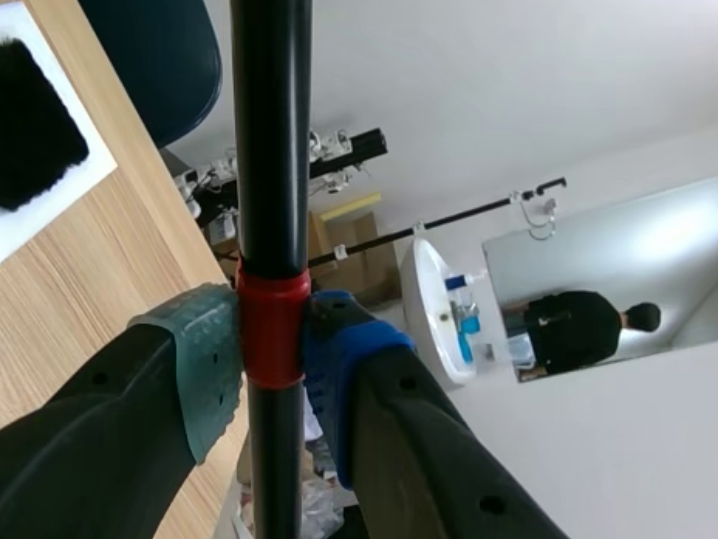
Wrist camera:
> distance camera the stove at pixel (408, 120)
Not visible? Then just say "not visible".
not visible
